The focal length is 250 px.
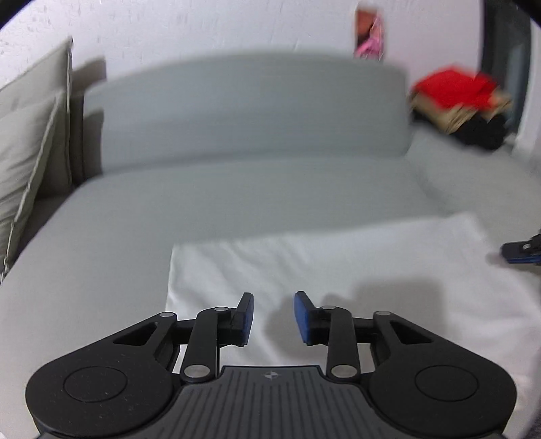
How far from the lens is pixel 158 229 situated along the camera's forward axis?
0.332 m

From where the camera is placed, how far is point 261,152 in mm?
536

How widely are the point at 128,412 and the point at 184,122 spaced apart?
1.926 feet

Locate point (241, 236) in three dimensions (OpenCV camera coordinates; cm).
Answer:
(-3.9, 0.0, 30.8)

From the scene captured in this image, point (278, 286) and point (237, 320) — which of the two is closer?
point (237, 320)

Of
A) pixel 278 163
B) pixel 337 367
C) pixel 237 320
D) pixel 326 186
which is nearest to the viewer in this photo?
pixel 337 367

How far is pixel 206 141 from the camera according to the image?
528mm

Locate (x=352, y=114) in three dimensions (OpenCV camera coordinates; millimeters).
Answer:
(180, -278, 504)

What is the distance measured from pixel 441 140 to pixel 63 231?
2.721 ft

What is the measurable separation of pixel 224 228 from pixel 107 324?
187 millimetres

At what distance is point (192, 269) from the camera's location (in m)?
0.255

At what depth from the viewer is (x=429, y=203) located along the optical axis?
376mm

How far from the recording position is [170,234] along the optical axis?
0.321 metres

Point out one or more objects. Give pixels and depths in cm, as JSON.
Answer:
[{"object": "white garment", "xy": [337, 270], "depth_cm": 25.5}, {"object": "grey sofa", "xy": [237, 189], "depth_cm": 40.8}]

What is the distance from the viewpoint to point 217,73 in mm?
473

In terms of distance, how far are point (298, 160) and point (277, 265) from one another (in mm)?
300

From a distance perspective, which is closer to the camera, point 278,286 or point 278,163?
point 278,286

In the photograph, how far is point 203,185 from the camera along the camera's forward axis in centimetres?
42.6
